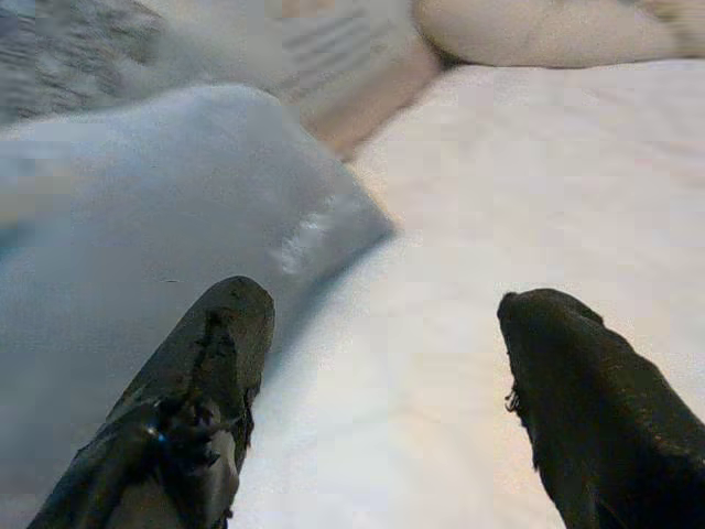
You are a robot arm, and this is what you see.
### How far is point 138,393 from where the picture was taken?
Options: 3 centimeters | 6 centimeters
6 centimeters

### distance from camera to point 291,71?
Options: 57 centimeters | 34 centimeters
57 centimeters

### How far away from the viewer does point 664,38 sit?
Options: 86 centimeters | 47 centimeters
86 centimeters

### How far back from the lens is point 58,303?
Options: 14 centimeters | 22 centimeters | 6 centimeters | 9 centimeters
22 centimeters

